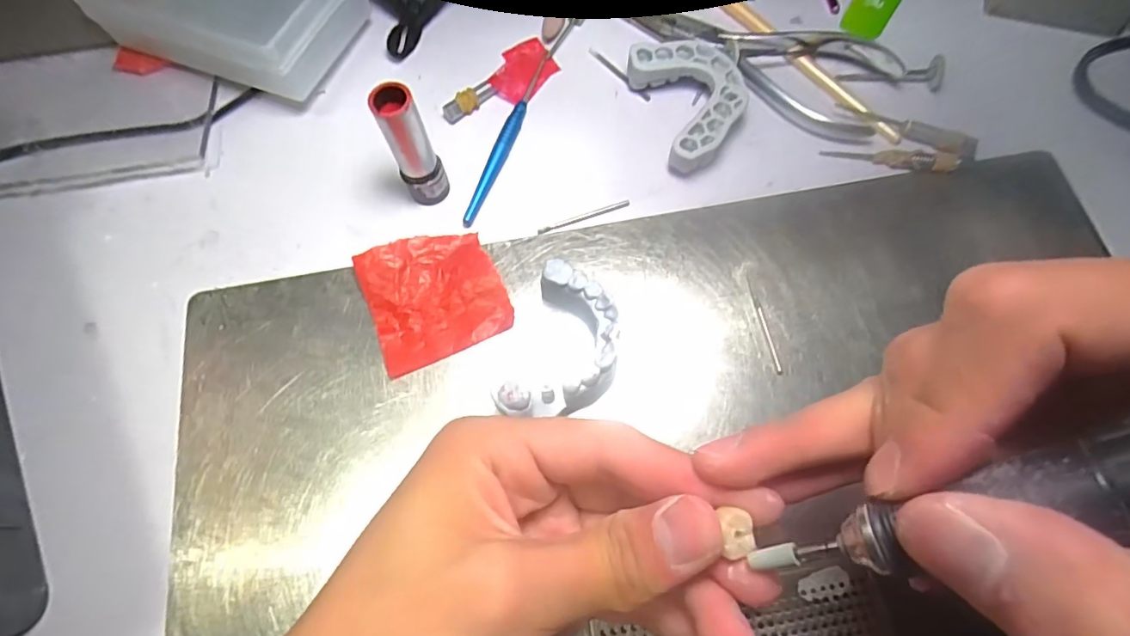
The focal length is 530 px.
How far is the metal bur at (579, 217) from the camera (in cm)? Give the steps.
Edge pixels: (537, 232), (630, 201)
Actual span: about 4.4 cm
Span in pixels = sqrt((630 - 537)^2 + (232 - 201)^2) = 98 px
Depth = focal length * actual span / span in pixels = 530 * 4.4 / 98 = 23.8 cm
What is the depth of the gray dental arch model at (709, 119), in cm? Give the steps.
Edge pixels: (642, 42), (705, 168)
Actual span: about 6.7 cm
Span in pixels = sqrt((705 - 642)^2 + (168 - 42)^2) = 141 px
Depth = focal length * actual span / span in pixels = 530 * 6.7 / 141 = 25.2 cm
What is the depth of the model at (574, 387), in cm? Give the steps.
Edge pixels: (571, 264), (509, 415)
Actual span: about 6.4 cm
Span in pixels = sqrt((571 - 509)^2 + (415 - 264)^2) = 163 px
Depth = focal length * actual span / span in pixels = 530 * 6.4 / 163 = 20.8 cm
